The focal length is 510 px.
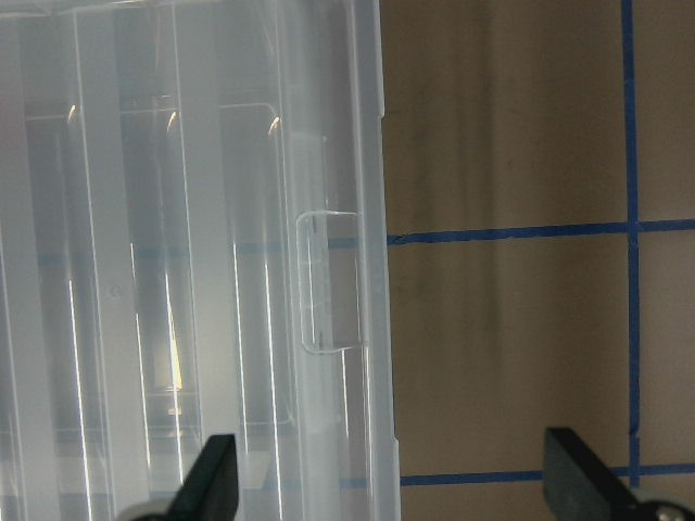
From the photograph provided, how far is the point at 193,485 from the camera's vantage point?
0.116 metres

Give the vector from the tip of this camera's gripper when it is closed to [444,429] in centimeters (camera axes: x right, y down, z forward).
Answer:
(8.2, 10.9, 33.8)

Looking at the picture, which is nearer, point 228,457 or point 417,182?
point 228,457

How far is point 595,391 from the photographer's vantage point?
49.0cm

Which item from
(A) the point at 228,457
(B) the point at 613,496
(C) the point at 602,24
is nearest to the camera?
(B) the point at 613,496

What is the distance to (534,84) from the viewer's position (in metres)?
0.470

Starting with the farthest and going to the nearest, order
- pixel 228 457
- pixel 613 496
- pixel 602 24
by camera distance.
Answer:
pixel 602 24 > pixel 228 457 > pixel 613 496

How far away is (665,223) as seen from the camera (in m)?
0.476

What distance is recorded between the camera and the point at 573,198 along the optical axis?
477 mm

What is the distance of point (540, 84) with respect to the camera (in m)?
0.470

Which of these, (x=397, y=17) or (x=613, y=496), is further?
(x=397, y=17)

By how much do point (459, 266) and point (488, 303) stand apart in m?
0.045

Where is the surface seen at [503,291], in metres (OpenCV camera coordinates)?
(0.148, 0.030, 0.486)

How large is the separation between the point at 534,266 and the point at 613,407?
159mm

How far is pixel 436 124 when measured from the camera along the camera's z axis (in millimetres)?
476

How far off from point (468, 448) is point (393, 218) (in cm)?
23.9

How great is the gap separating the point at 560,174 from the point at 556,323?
0.143 meters

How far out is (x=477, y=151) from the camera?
47.6 centimetres

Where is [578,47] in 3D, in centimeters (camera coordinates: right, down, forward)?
(21.2, -19.8, 46.7)

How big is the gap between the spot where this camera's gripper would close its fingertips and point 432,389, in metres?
0.349

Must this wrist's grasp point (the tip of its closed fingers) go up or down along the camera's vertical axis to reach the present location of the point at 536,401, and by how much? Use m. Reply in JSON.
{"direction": "down", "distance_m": 0.080}

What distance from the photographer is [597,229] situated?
18.85 inches

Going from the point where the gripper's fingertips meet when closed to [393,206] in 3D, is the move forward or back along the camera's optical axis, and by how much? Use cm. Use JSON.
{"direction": "forward", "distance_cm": 32.2}

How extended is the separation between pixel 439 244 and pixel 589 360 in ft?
0.604

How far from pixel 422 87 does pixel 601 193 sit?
196mm

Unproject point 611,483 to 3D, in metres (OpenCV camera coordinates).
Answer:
(0.059, 0.051, 0.114)
